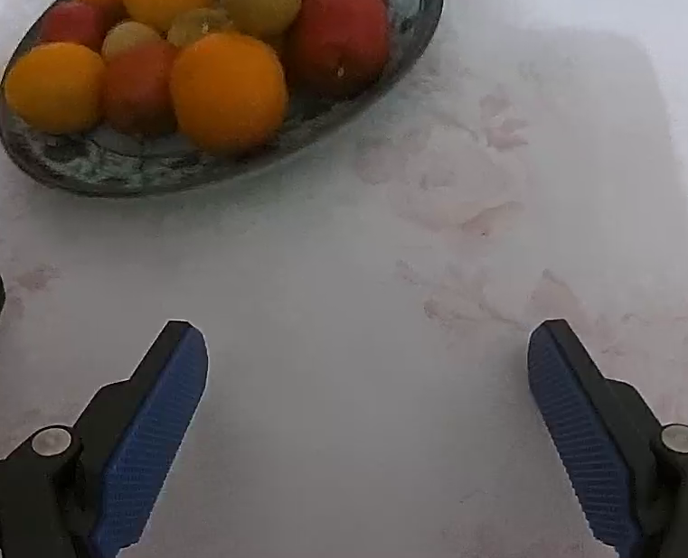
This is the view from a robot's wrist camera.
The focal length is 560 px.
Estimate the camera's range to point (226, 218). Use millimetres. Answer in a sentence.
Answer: Point (226, 218) lies at roughly 157 millimetres from the camera.
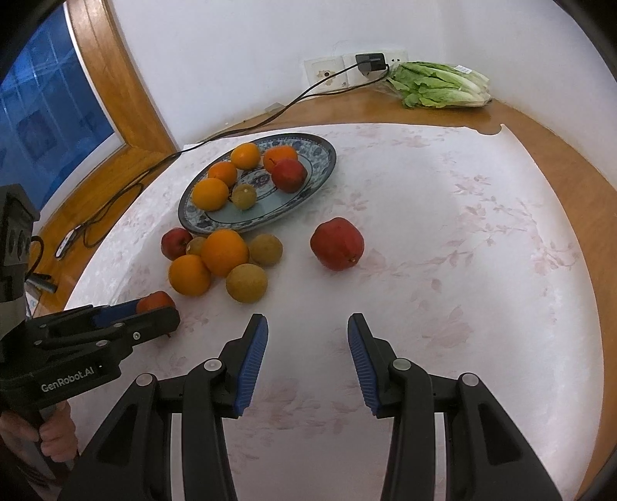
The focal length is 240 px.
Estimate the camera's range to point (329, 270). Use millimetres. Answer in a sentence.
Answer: Point (329, 270) lies at roughly 159 millimetres from the camera.
